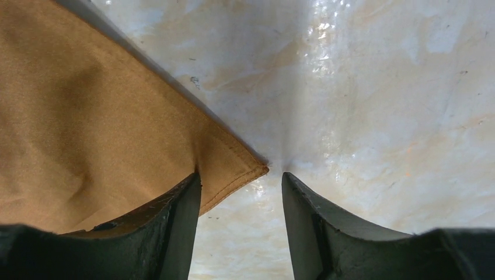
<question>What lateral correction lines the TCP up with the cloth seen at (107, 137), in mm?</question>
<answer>left by 69mm</answer>
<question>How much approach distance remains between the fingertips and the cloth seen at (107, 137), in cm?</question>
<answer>0.6cm</answer>
